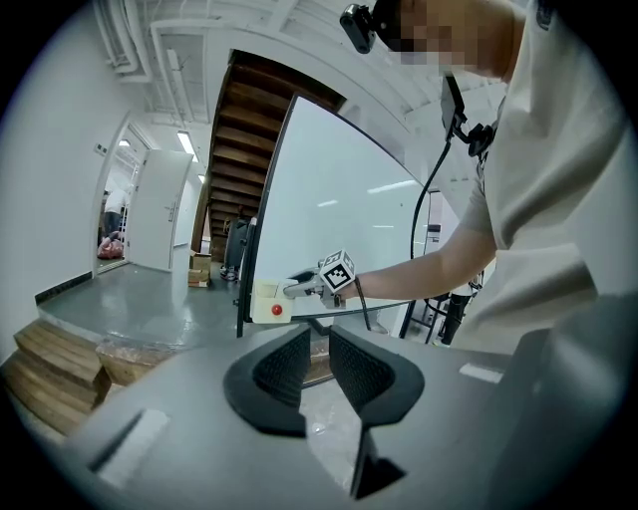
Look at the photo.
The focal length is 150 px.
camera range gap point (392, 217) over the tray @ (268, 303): 15.5 inches.
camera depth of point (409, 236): 35.7 inches.
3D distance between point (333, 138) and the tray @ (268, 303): 26.2 inches.
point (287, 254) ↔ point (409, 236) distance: 32.1 inches.
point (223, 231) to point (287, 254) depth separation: 84.4 inches.
